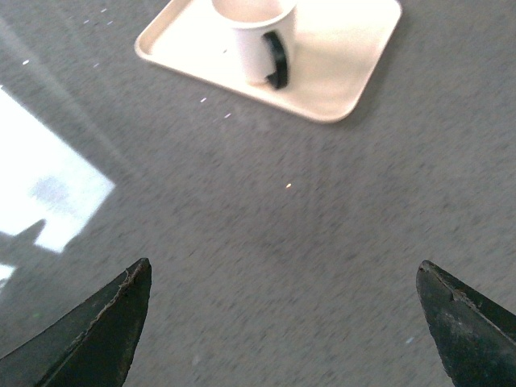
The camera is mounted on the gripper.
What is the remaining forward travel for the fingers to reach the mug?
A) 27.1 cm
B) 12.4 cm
A
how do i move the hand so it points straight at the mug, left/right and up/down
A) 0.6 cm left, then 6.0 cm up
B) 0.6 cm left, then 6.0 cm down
A
